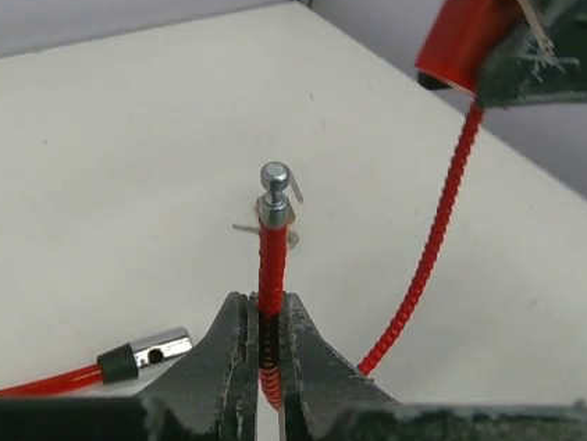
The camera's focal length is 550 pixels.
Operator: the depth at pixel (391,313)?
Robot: The range from the camera to pixel (391,313) is 0.447 metres.
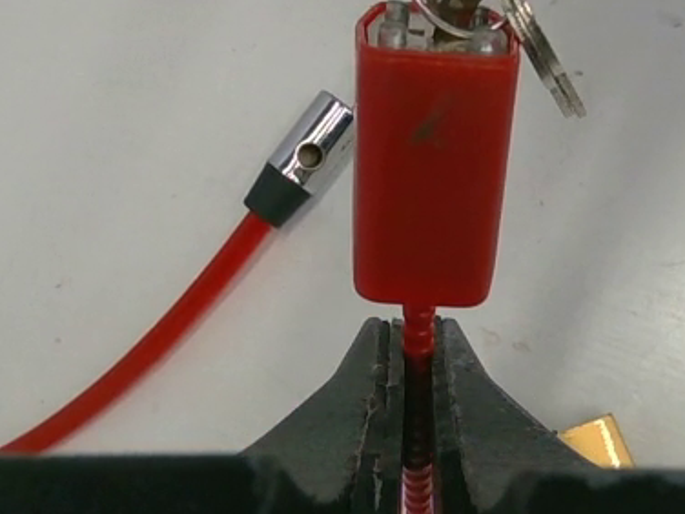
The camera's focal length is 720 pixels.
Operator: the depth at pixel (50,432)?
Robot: The range from the camera to pixel (50,432) is 0.345 metres.
